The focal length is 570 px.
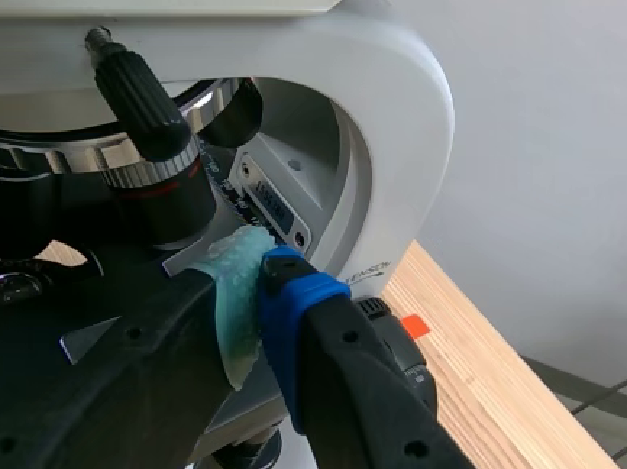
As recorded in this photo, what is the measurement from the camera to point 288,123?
0.216m

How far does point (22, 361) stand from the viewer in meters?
0.138

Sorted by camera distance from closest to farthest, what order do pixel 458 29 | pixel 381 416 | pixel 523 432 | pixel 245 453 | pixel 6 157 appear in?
pixel 381 416 < pixel 6 157 < pixel 245 453 < pixel 523 432 < pixel 458 29

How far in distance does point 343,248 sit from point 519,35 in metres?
0.878

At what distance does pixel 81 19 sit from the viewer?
0.323 ft

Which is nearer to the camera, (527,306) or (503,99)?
(503,99)

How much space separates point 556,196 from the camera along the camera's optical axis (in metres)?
1.162

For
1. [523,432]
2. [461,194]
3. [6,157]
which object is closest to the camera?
[6,157]

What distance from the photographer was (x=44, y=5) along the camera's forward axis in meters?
0.090

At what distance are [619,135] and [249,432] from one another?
1111 millimetres

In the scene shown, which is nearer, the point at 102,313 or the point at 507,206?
the point at 102,313

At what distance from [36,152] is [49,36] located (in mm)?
29

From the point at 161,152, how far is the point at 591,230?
1271mm

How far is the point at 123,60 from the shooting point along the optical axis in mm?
96

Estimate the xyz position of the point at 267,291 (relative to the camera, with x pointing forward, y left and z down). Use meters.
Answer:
(0.118, 0.010, 0.012)

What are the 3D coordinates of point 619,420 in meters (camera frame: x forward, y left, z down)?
(1.391, -0.767, 0.467)

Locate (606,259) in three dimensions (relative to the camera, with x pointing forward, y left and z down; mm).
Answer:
(1245, -647, 56)

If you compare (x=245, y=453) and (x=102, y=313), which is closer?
(x=102, y=313)

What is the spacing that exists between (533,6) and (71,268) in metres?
0.941

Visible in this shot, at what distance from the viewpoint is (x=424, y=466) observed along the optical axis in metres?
0.064

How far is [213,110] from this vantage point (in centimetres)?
13.6

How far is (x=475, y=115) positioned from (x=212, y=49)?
3.275ft

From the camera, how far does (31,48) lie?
9.8cm
